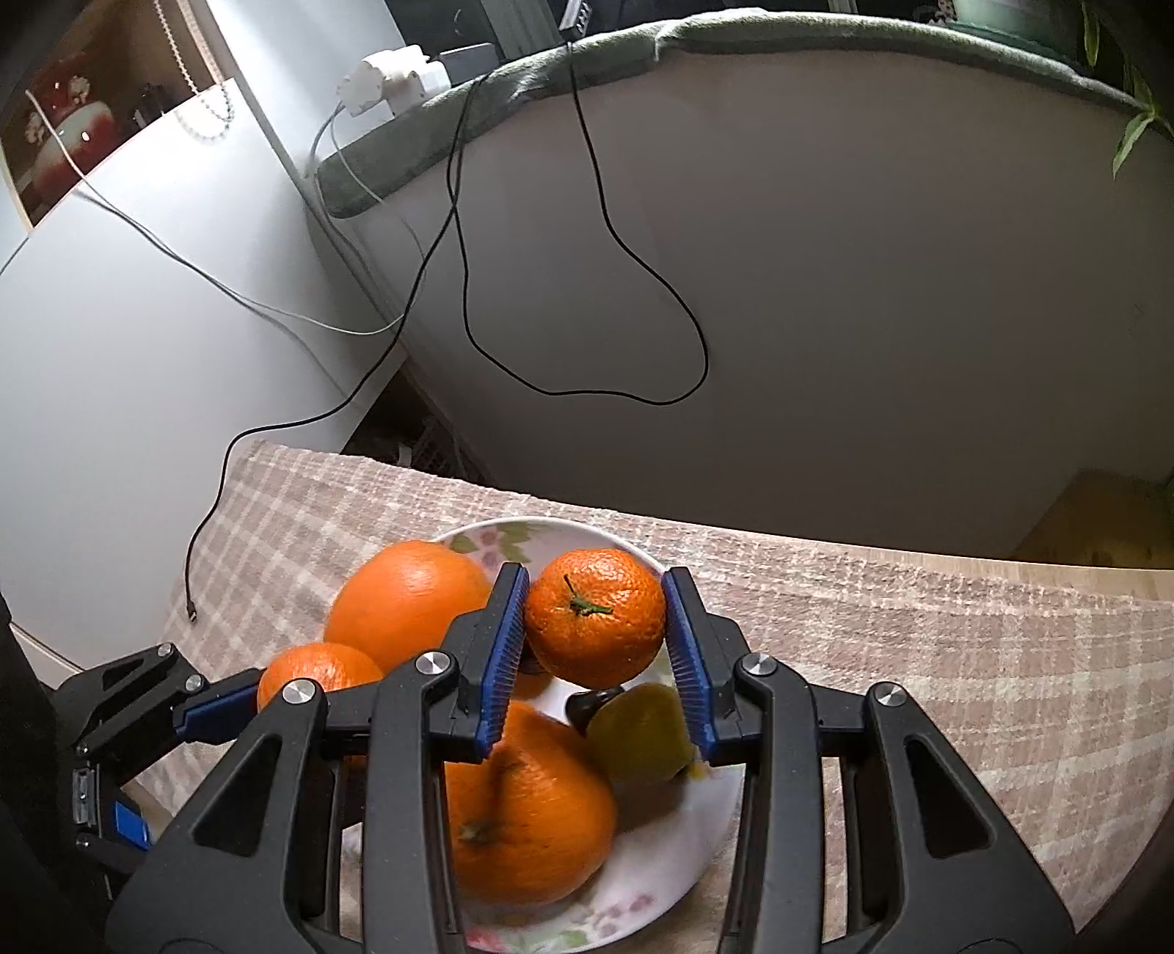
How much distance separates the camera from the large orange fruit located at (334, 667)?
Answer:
8.9 centimetres.
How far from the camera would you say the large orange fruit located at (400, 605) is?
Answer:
13.1 centimetres.
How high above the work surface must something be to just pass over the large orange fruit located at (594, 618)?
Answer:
8.4 centimetres.
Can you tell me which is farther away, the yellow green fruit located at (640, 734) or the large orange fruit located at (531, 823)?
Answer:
The yellow green fruit.
